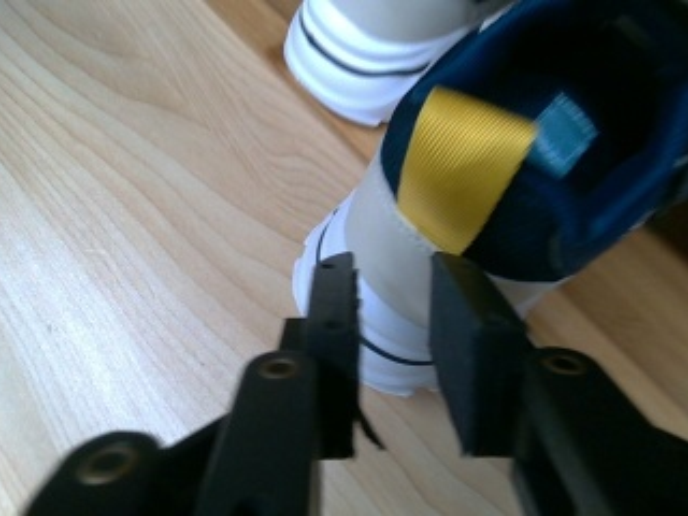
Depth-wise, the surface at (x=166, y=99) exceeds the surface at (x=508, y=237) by 14.4 cm.
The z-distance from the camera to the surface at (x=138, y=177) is 22.3 cm.
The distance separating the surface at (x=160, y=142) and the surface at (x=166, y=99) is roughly 2.5 cm.
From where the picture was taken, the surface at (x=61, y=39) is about 24.8 cm away.
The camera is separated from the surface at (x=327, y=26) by 19.5 cm.
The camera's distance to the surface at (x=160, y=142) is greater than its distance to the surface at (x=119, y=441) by 16.8 cm.
